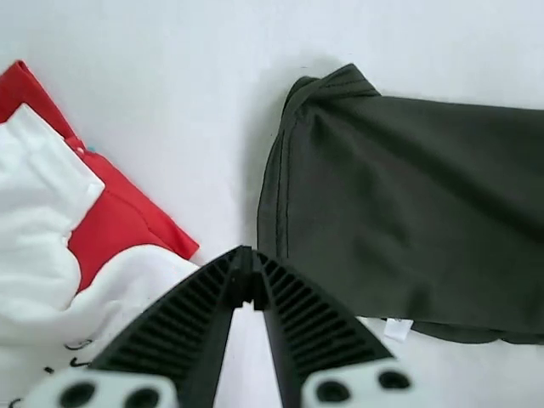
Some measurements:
Operator: Find which of point (15, 348) and point (269, 282) lies farther from the camera.
Robot: point (15, 348)
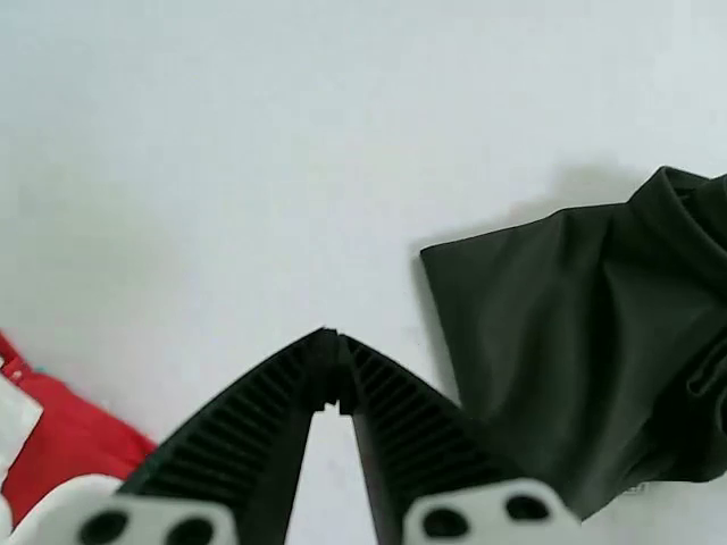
Operator: Find which of point (573, 152) and point (249, 500) lies farther from the camera.
Robot: point (573, 152)
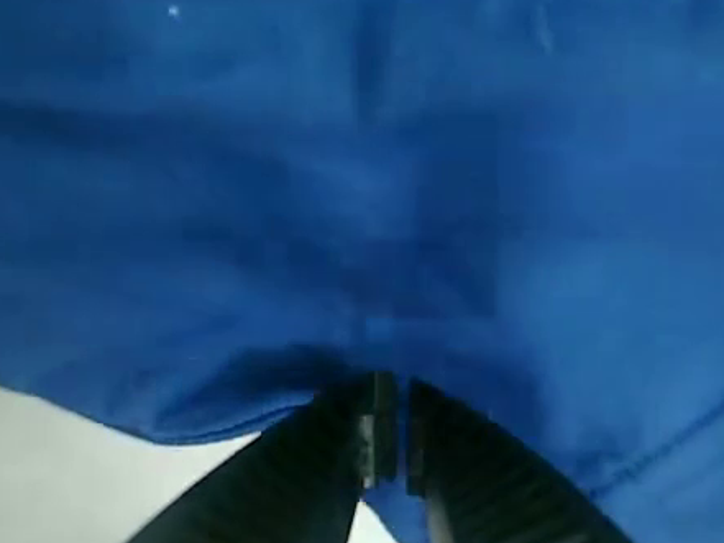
Operator: Find which of point (56, 312) and point (585, 533) lies farther from the camera.
Robot: point (56, 312)
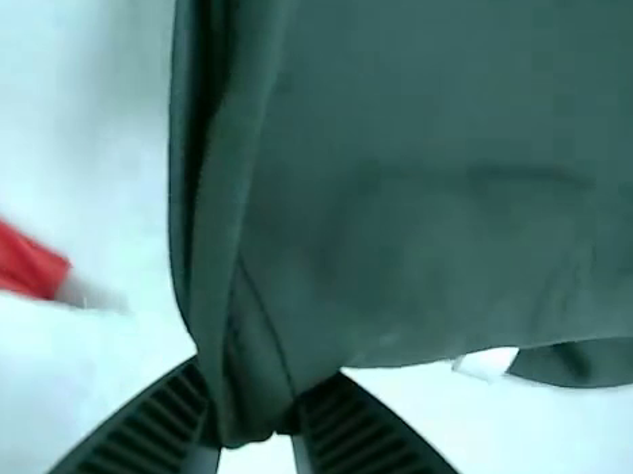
Operator: Find which of point (206, 459) and point (609, 260) lies farther from the camera.
Robot: point (609, 260)
